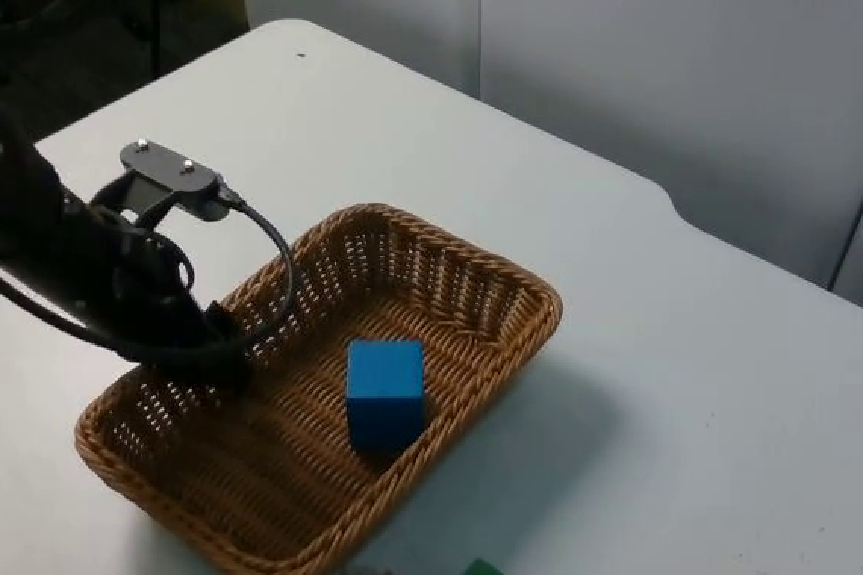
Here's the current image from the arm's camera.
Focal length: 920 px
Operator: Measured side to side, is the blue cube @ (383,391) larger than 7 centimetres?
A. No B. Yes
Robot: A
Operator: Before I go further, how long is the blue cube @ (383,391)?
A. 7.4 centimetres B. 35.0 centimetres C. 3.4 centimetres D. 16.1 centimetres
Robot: A
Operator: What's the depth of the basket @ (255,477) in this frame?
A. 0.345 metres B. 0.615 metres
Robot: B
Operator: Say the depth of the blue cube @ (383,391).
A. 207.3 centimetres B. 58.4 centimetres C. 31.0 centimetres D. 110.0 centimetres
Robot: B
